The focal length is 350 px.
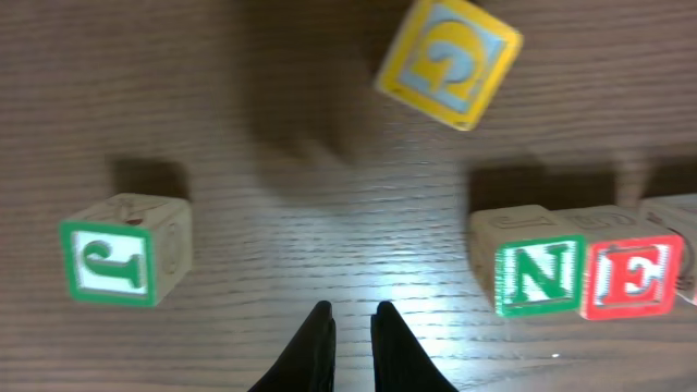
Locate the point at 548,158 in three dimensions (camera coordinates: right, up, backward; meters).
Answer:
(0.076, 0.015, -0.136)

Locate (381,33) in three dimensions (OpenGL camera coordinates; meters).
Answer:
(0.011, 0.057, -0.124)

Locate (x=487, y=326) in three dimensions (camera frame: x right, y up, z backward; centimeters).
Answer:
(6.2, -5.8, -15.9)

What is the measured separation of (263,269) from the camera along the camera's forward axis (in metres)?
0.15

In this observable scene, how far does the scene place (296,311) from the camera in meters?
0.16

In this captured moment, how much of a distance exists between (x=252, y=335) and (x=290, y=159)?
0.09 m

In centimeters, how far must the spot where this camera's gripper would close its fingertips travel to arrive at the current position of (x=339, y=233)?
5.4

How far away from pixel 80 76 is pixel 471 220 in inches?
6.21

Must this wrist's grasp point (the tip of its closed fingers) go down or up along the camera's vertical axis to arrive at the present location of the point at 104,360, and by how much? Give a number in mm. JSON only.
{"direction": "down", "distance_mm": 45}

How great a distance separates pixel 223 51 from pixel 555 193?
0.452ft

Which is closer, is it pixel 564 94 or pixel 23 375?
pixel 564 94

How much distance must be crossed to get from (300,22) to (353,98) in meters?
0.03

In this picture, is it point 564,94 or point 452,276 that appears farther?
point 452,276

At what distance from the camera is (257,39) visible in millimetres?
125

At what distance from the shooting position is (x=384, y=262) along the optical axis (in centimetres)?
15.0

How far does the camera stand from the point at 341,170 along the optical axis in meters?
0.14

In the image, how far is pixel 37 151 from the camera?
0.14 m

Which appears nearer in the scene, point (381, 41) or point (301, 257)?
point (381, 41)

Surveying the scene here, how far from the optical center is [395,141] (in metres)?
0.14

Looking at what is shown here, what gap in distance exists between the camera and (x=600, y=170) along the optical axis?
5.39 inches

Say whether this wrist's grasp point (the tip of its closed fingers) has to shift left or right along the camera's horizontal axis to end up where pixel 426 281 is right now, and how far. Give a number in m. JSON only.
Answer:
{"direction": "right", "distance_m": 0.033}

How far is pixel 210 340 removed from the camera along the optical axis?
0.533 feet

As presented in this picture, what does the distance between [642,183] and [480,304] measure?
80 mm

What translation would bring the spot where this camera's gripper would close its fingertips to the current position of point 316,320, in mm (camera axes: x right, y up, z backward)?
(-7, 6, 16)
